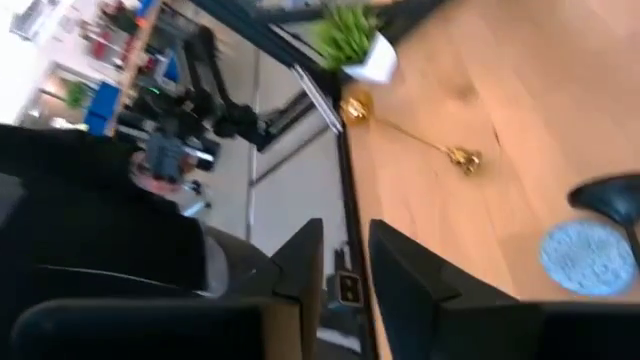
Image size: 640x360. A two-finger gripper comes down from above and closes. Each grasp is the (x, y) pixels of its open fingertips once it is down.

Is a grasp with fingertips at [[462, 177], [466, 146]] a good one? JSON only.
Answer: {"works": true}

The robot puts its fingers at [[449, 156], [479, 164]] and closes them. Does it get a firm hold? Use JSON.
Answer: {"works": true}

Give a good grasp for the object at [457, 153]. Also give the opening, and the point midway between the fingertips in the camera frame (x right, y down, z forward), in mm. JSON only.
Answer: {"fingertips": [[463, 176], [467, 146]], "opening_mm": 42, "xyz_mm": [188, -22, 415]}

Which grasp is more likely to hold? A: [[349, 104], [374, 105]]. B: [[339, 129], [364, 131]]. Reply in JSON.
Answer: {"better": "A", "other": "misses"}

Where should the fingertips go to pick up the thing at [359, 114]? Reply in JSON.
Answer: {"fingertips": [[340, 131], [374, 99]]}

